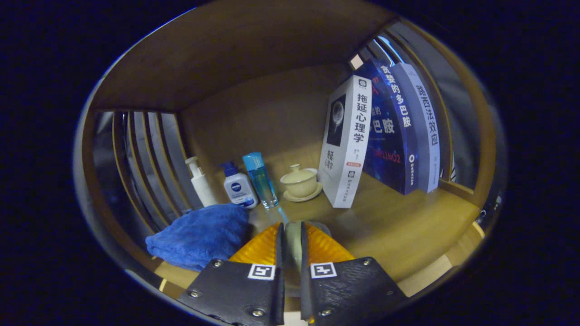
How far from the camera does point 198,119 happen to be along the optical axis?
0.341 m

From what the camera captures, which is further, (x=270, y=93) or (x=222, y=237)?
(x=270, y=93)

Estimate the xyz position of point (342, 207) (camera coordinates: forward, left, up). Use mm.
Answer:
(238, -84, -76)

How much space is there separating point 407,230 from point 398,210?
0.053m

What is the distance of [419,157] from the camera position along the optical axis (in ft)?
0.592

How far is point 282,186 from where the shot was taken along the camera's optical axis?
0.389 metres

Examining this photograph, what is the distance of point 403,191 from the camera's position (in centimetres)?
20.9

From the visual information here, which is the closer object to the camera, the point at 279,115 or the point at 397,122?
the point at 397,122

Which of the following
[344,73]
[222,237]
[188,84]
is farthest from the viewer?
[344,73]

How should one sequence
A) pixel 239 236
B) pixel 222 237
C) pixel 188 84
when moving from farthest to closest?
1. pixel 188 84
2. pixel 239 236
3. pixel 222 237

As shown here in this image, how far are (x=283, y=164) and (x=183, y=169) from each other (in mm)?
281

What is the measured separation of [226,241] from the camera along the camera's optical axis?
0.157 m

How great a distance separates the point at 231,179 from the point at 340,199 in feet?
0.762

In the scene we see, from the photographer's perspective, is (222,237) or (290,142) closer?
(222,237)

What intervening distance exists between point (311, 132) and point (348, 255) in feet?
1.113

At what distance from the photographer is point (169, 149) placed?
0.279 m

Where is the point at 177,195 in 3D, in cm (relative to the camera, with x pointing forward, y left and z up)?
(28.4, 29.1, -7.7)

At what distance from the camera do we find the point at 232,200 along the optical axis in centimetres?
32.4

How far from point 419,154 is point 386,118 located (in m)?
0.089

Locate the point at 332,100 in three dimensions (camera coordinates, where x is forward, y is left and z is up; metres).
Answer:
(0.300, -0.089, 0.181)

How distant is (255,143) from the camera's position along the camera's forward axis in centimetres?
37.0

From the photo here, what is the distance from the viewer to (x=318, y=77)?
1.059 ft
